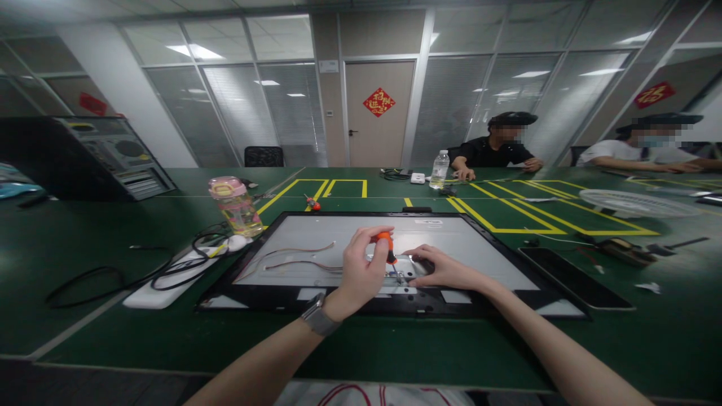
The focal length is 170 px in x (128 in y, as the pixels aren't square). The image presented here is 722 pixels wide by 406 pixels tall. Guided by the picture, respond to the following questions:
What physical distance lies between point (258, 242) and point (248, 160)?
6.278 ft

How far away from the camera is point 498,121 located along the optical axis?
4.216 feet

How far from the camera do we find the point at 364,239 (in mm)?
236

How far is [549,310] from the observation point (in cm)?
27.0

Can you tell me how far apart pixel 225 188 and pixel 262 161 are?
1.825m

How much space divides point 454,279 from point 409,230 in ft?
0.711

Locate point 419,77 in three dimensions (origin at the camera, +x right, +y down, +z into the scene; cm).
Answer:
(86.5, -214.7, 235.4)

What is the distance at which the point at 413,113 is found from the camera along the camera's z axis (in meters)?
2.692

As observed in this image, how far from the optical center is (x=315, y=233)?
1.568ft

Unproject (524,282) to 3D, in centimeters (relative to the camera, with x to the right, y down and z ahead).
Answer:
(31.7, 21.6, 32.5)

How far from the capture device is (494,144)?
139.4 centimetres

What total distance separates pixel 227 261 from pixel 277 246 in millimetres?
108

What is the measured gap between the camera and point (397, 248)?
1.380ft

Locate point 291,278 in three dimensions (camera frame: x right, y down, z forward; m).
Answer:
(-0.127, 0.214, 0.340)

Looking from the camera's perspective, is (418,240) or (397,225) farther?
(397,225)

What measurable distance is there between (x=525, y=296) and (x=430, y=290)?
165 millimetres

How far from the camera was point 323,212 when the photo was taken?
60.5 cm

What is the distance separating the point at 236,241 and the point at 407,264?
418 millimetres

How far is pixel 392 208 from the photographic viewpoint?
62.8cm
